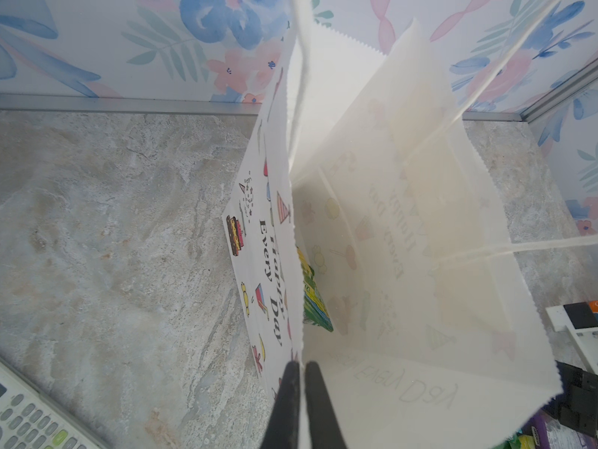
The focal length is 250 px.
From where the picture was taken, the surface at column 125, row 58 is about 0.350 m away.
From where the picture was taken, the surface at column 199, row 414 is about 0.291 m away.
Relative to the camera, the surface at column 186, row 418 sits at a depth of 0.287 m.
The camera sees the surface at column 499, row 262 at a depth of 0.137 m.
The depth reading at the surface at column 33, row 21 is 0.294 m.
